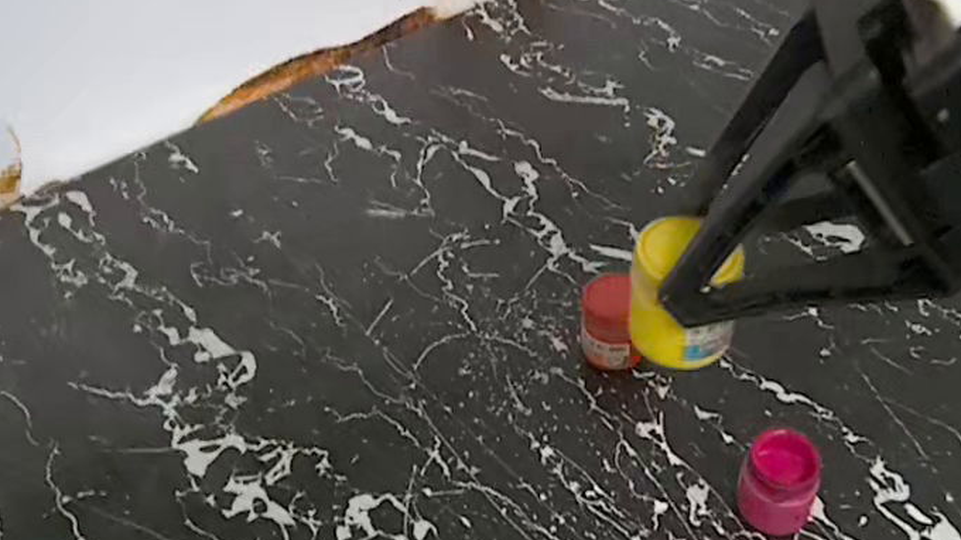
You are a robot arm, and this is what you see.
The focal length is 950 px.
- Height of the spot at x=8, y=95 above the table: 3.4 centimetres
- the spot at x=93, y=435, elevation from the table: 0.0 centimetres
